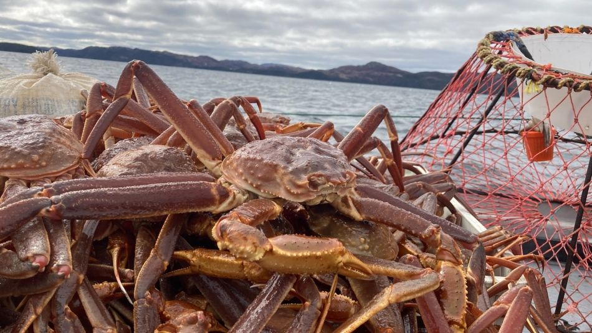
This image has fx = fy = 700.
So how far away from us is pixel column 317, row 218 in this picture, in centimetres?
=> 60.8 cm
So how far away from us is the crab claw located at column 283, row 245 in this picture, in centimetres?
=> 50.1 cm
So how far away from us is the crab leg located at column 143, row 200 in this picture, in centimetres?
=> 54.5 cm
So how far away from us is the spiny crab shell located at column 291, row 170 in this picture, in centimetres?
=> 57.4 cm
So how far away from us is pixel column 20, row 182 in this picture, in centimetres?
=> 61.6 cm
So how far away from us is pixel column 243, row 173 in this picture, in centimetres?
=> 58.9 cm
